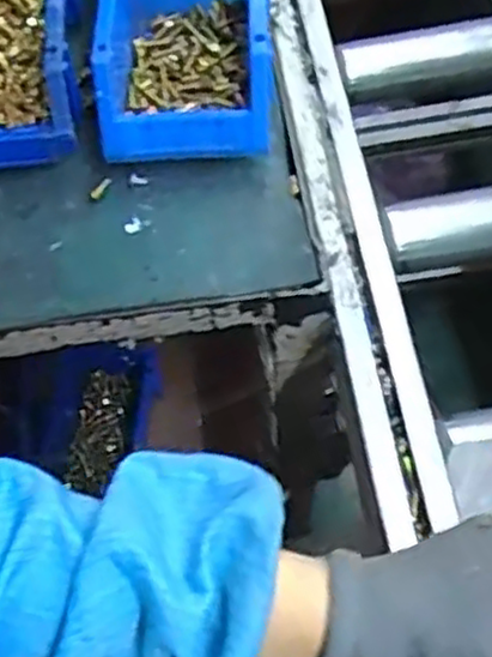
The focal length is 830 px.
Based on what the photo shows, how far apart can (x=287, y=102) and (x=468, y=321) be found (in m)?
0.710

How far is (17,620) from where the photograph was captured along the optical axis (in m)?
0.360

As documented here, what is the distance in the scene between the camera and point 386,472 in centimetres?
47.8

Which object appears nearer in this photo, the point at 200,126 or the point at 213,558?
the point at 213,558

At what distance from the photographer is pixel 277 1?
0.632m

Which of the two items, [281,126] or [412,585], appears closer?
[412,585]

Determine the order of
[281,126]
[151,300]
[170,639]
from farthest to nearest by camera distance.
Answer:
[281,126] > [151,300] > [170,639]

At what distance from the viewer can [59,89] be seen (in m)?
0.502

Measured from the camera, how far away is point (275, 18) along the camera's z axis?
620 millimetres

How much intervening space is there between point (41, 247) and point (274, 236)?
14.8 centimetres

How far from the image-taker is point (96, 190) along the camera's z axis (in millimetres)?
529

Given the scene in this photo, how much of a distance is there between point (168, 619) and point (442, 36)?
478 mm

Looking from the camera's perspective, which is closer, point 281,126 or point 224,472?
point 224,472

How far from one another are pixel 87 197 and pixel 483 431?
28.2 cm

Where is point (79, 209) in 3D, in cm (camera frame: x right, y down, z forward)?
(-10.9, -7.8, 53.3)

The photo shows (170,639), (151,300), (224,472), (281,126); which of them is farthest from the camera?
(281,126)

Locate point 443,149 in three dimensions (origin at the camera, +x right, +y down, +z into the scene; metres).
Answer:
(0.222, -0.202, 0.933)

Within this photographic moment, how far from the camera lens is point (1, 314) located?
49.7cm

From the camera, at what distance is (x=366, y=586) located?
37.1cm

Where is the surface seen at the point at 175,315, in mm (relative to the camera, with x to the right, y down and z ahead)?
(-43, -8, 502)

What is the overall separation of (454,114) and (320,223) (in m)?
0.454

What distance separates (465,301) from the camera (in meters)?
1.210

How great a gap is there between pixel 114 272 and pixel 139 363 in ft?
1.211
